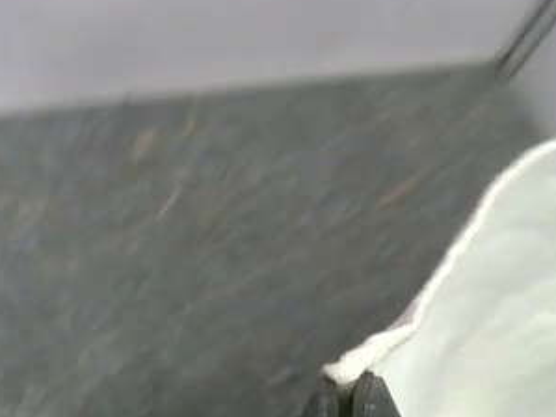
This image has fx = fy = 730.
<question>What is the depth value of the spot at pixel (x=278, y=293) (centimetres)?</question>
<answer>~65.0 cm</answer>
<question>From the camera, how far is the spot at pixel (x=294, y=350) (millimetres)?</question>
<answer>~619 mm</answer>
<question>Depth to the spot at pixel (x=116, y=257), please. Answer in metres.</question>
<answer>~0.622 m</answer>
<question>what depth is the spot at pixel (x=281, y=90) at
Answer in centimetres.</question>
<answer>~80.4 cm</answer>
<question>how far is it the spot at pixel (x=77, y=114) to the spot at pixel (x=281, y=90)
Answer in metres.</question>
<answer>~0.218 m</answer>
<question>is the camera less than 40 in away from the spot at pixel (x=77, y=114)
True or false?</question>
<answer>True</answer>
